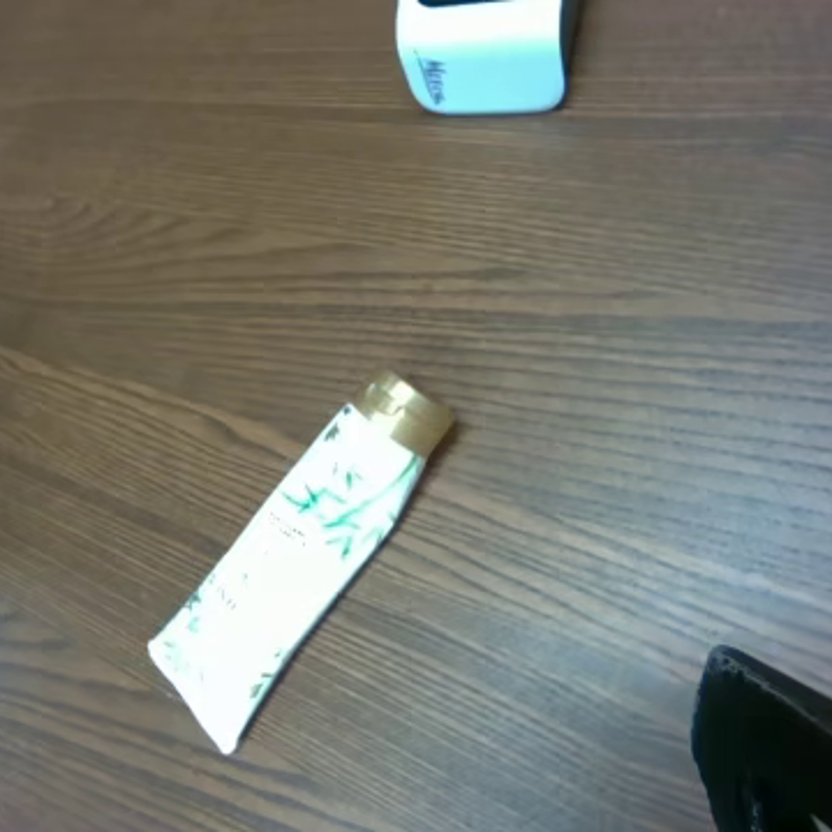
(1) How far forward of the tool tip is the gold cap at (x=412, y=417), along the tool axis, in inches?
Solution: 10.2
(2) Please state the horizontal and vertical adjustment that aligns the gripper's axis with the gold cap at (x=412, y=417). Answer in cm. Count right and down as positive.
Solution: [3.8, 8.3]
